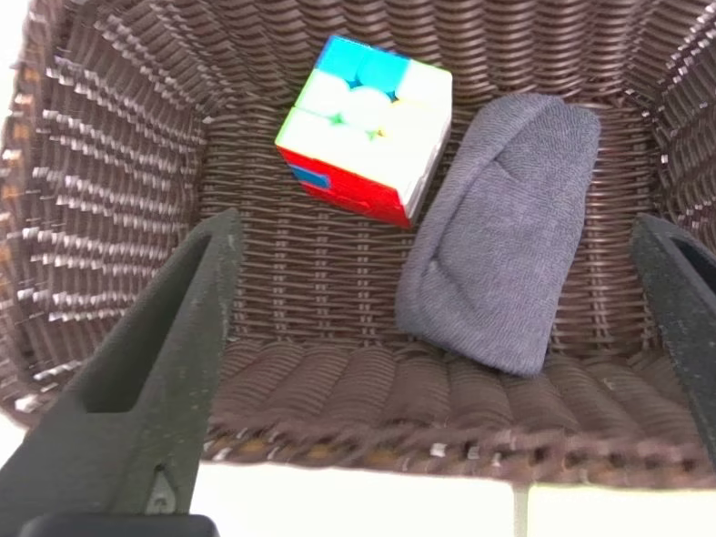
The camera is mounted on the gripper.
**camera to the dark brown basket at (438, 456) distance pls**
around 18.2 centimetres

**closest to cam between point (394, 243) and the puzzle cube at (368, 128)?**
the puzzle cube at (368, 128)

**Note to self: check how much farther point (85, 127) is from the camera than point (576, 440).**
around 6.9 centimetres

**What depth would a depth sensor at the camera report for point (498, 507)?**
around 26.7 centimetres

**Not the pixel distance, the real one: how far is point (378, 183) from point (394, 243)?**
around 6.3 centimetres

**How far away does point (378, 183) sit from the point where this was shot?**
around 23.7 centimetres

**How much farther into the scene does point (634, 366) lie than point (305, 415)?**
around 5.3 centimetres

